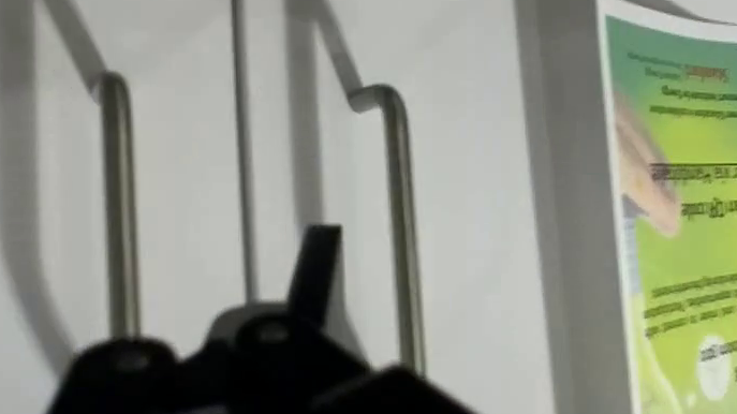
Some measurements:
- What's the length of the vector from the point at <175, 45> to the point at <296, 90>?
Options: 0.6 centimeters | 2.2 centimeters | 4.0 centimeters | 1.2 centimeters
- 4.0 centimeters
- Range to the point at <175, 45>?
Options: 8.3 centimeters | 40.3 centimeters | 14.0 centimeters | 23.8 centimeters
- 23.8 centimeters
- Between the point at <61, 109> and the point at <510, 154>, which is nearer the lens?
Options: the point at <510, 154> | the point at <61, 109>
- the point at <61, 109>
